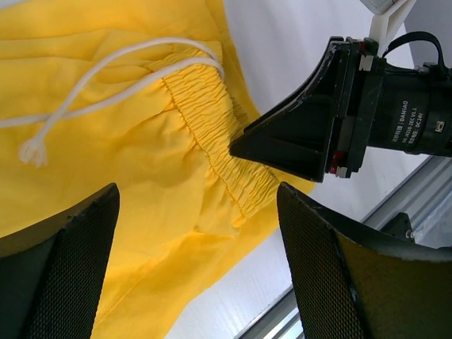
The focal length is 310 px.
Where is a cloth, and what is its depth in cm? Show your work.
Pixel: (199, 204)
Edge pixels: (30, 0), (181, 311)
Span in pixels = √((181 − 30)² + (311 − 0)²) = 346 px
True span ≈ 30.5 cm
Depth = focal length × true span ÷ span in pixels = 310 × 30.5 ÷ 346 = 27.3 cm
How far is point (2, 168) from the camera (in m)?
0.233
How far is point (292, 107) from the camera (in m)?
0.233
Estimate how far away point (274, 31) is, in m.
0.375
